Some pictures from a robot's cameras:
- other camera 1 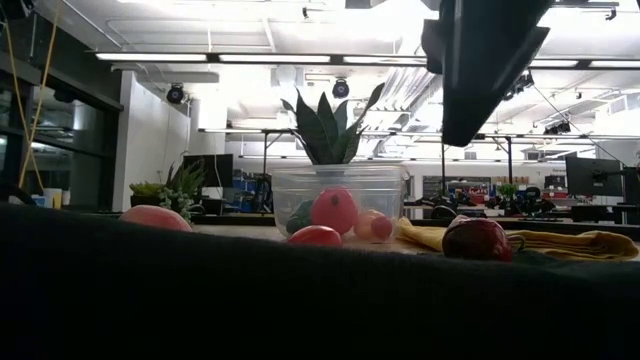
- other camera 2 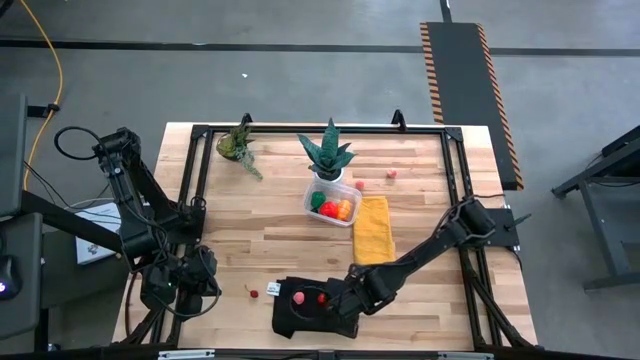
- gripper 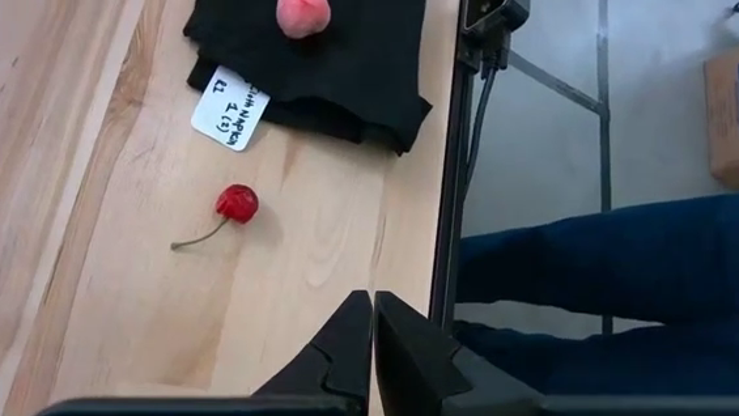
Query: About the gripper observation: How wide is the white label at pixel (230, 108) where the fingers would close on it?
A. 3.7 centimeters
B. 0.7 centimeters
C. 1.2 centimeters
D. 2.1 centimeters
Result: A
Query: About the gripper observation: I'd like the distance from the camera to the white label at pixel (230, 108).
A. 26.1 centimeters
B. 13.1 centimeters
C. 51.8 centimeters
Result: A
